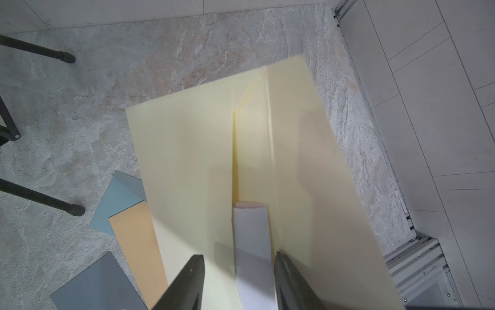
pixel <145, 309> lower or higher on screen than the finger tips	Lower.
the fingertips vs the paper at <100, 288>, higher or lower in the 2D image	Higher.
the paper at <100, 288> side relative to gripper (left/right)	Left.
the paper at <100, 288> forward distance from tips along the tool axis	12 centimetres.
